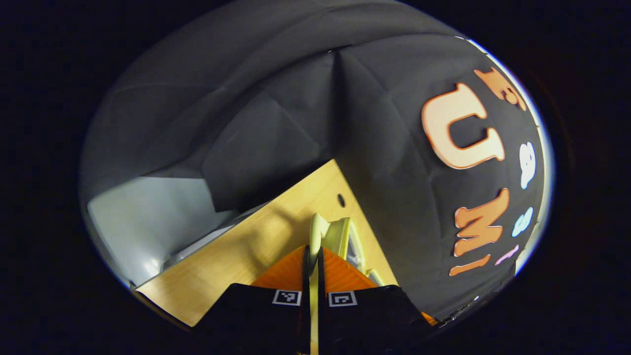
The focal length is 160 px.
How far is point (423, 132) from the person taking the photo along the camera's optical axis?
0.457 meters

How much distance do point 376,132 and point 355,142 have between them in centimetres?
9.7

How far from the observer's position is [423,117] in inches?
17.04

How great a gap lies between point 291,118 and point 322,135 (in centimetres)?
15.5

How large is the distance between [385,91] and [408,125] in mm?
163

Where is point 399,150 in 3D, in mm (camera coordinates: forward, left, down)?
(531, -323, -132)

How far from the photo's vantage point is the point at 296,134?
2.136ft

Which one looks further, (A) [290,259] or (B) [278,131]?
(B) [278,131]

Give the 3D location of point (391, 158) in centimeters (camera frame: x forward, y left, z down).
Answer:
(56.0, -30.0, -10.0)

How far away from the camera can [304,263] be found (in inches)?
4.23

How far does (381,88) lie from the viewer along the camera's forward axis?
0.436 metres

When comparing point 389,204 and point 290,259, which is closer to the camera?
point 290,259

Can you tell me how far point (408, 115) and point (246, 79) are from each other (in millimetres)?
597

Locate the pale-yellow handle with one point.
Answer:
[318,228]

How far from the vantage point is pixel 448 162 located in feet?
1.464

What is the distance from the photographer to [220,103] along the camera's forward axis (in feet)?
1.506

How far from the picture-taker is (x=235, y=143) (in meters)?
0.668
